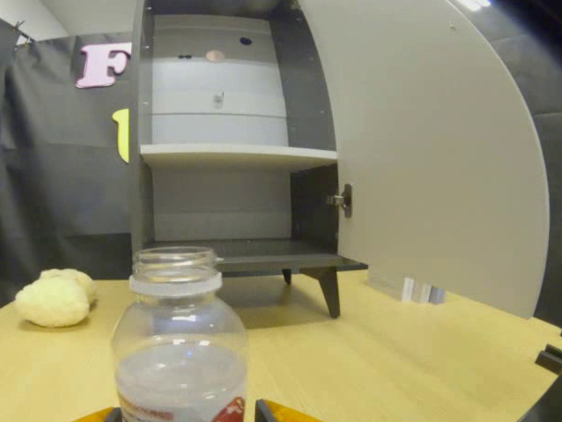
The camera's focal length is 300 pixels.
Measured from the camera, pixel (279, 133) sits behind pixel (10, 382) by 64.8 centimeters.
From the lens, the table seen at (403, 371) is about 34.5 centimeters away.
The nearer to the camera, of pixel (12, 165) and pixel (402, 172), is pixel (402, 172).
